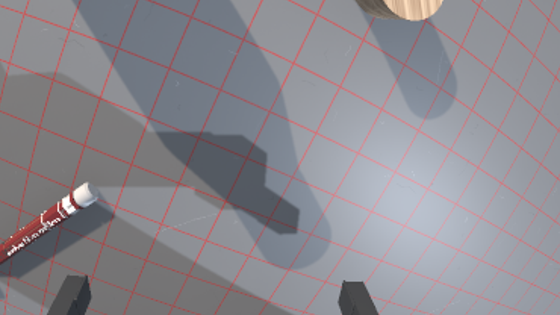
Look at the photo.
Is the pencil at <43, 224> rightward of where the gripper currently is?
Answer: No
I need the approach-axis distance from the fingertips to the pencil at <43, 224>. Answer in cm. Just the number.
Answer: 2.1
